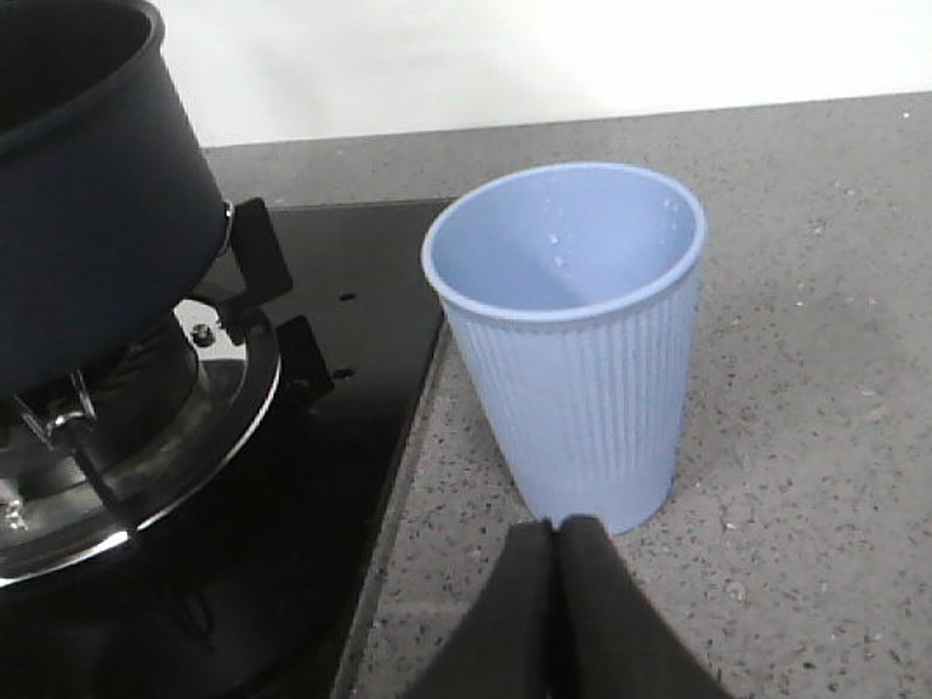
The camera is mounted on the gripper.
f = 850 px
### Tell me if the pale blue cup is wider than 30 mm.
Yes

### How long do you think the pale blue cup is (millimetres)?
Probably 118 mm.

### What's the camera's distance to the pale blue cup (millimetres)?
Depth: 296 mm.

